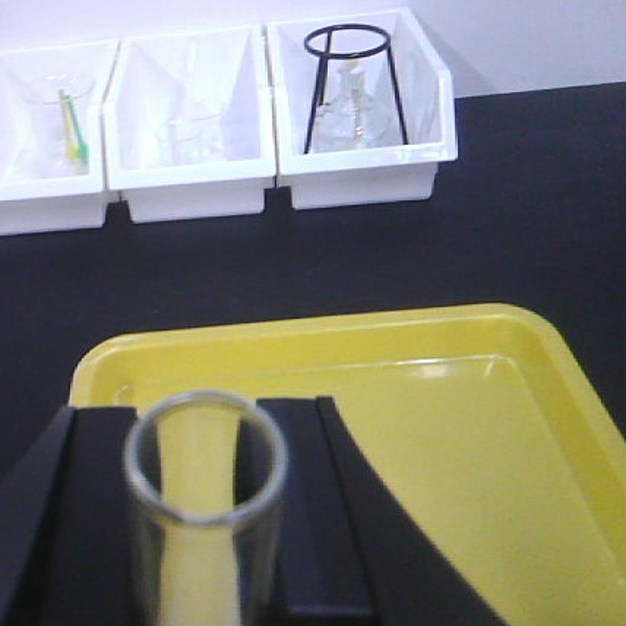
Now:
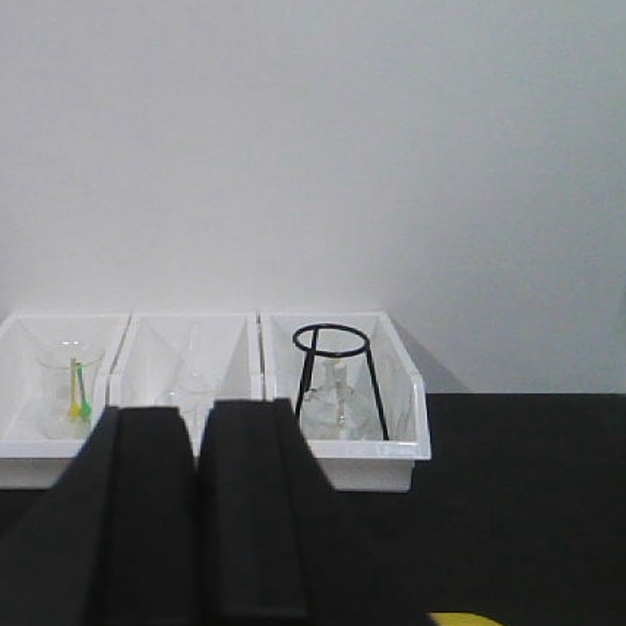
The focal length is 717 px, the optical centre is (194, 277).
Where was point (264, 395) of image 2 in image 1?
[273, 112]
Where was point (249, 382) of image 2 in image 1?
[257, 100]
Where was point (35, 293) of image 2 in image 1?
[10, 24]
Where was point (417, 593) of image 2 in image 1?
[440, 291]
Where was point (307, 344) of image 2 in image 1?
[321, 48]
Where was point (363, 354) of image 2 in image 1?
[383, 53]
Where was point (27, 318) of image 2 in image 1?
[5, 54]
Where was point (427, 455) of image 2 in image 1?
[453, 155]
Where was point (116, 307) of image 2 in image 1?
[102, 33]
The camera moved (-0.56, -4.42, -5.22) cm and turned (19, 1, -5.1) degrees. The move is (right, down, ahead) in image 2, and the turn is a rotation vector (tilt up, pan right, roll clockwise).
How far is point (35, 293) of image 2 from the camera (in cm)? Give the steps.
Same point in image 1: (10, 24)
Lens distortion: small
With the camera's turn undone = (10, 24) rotated by (-19, -1, 5.1) degrees = (20, 256)
Shift in y = 256 - 293 = -37 px
Pixels from centre = 256 - 277 = -21 px
Depth = (focal length * move down - pixels from centre * move ahead) / shift = (717 * (-4.42) - (-21) * (-5.22)) / (-37) = (-3169.14 - 109.62) / (-37) = -3278.76 / (-37) = 88.6 cm
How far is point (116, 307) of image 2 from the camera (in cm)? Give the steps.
Same point in image 1: (102, 33)
Lens distortion: small
With the camera's turn undone = (102, 33) rotated by (-19, -1, 5.1) degrees = (105, 272)
Shift in y = 272 - 307 = -35 px
Pixels from centre = 272 - 277 = -5 px
Depth = (focal length * move down - pixels from centre * move ahead) / shift = (717 * (-4.42) - (-5) * (-5.22)) / (-35) = (-3169.14 - 26.1) / (-35) = -3195.24 / (-35) = 91.3 cm
